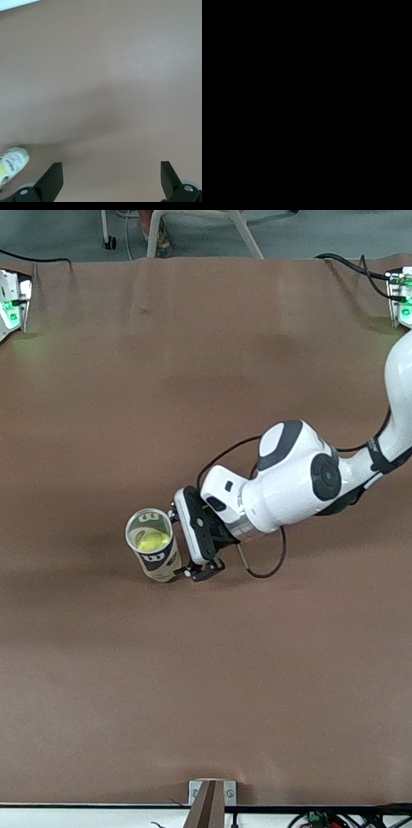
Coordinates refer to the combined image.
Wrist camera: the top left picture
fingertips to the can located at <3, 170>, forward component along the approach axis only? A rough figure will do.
244 mm.
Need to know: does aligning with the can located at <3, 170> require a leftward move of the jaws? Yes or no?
Yes.
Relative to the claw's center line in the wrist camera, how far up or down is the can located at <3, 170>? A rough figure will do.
Go 138 mm down.
